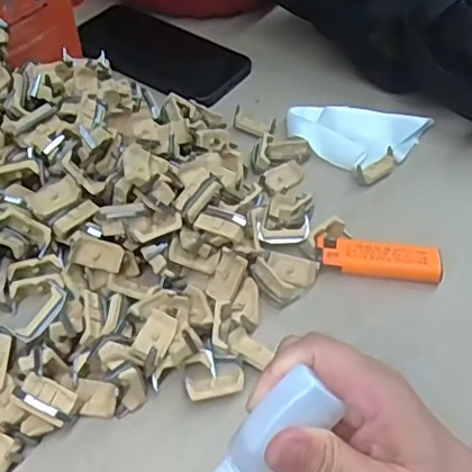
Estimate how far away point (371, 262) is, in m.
0.409
